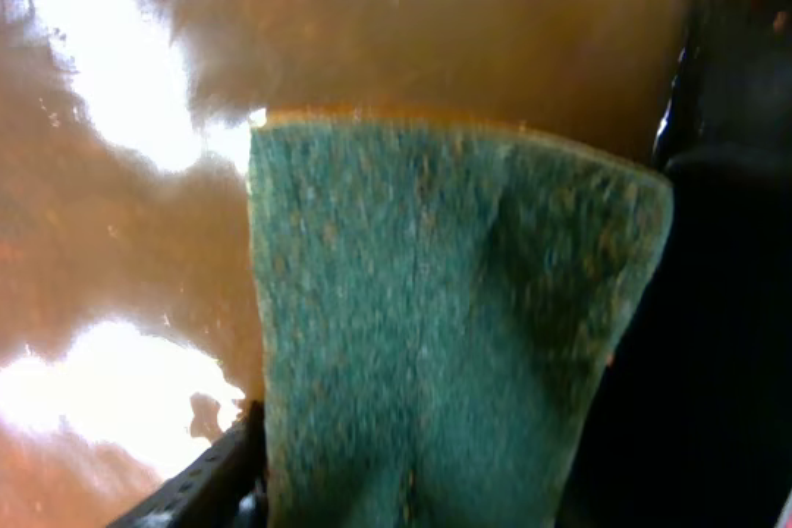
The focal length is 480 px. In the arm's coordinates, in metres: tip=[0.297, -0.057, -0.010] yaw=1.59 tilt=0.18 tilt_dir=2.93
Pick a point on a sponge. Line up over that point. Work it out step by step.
Sponge: pixel (429, 323)
Spot straight below the gripper: (397, 433)
Error right in the picture ≈ 0.004 m
Error up in the picture ≈ 0.033 m
Picture right, in the arm's axes = (cos(yaw), sin(yaw)) = (cos(1.59), sin(1.59)) = (-0.019, 1.000)
Picture up, in the arm's axes = (-sin(yaw), cos(yaw)) = (-1.000, -0.019)
Move = error right × picture right + error up × picture up = 0.004 × (-0.019, 1.000) + 0.033 × (-1.000, -0.019) = (-0.033, 0.003) m
Target = tip + move = (0.297, -0.057) + (-0.033, 0.003) = (0.264, -0.054) m
Length of the move = √((-0.033)² + 0.003²) = 0.033 m
Lined up before the move (within 0.02 m)? 0.033 ≥ 0.02, so no
